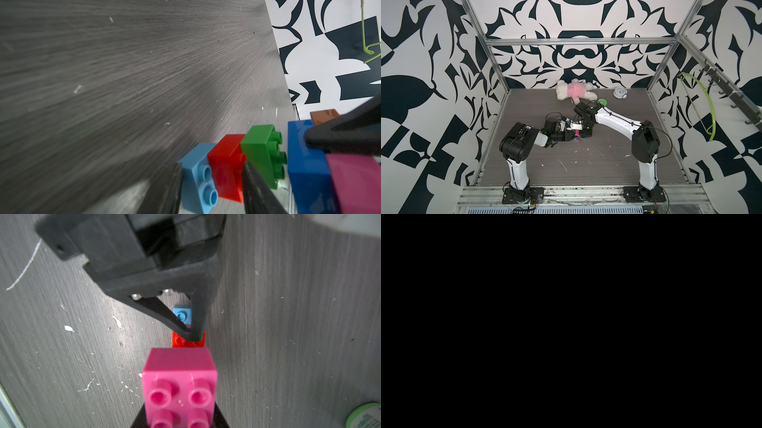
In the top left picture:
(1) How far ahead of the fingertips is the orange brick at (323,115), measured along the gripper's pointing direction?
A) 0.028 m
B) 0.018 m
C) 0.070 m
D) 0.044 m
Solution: A
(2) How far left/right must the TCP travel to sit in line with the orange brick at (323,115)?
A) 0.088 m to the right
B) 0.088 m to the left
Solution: A
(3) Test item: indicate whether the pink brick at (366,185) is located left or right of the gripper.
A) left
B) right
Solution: B
